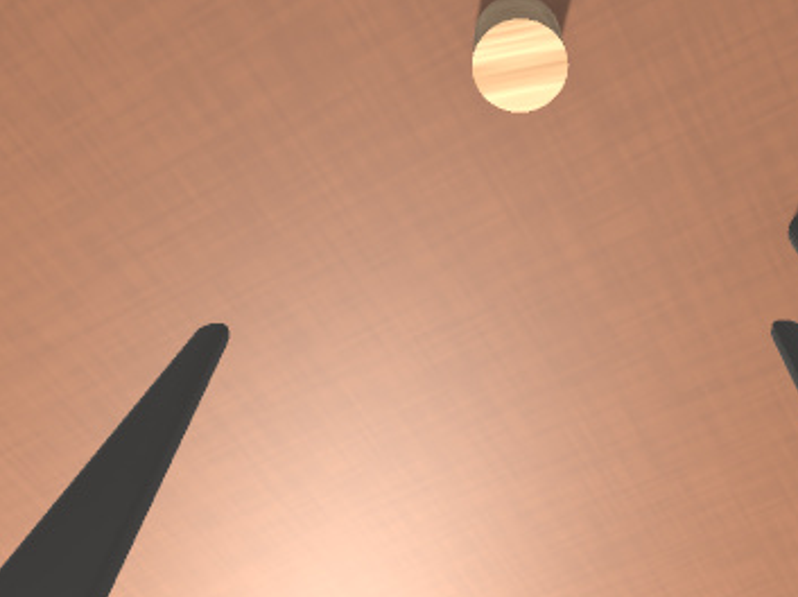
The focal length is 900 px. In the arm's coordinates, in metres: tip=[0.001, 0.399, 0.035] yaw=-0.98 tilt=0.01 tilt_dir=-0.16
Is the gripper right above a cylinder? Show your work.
Cylinder: at (518, 55)
Going straight down, the gripper lands at: (497, 101)
Offset right in the image ~ 0.006 m
Offset up in the image ~ 0.013 m
Image right, in the arm's axes = (cos(yaw), sin(yaw)) = (cos(-0.98), sin(-0.98)) = (0.557, -0.830)
Image up, in the arm's axes = (-sin(yaw), cos(yaw)) = (0.830, 0.557)
Move = offset right * image right + offset up * image up = 0.006 * (0.557, -0.830) + 0.013 * (0.830, 0.557) = (0.014, 0.002) m
Goal = tip + move = (0.001, 0.399) + (0.014, 0.002) = (0.015, 0.401) m
Distance to move = sqrt(0.014**2 + 0.002**2) = 0.014 m
Lined up (within 0.02 m)? 0.014 < 0.02, so yes
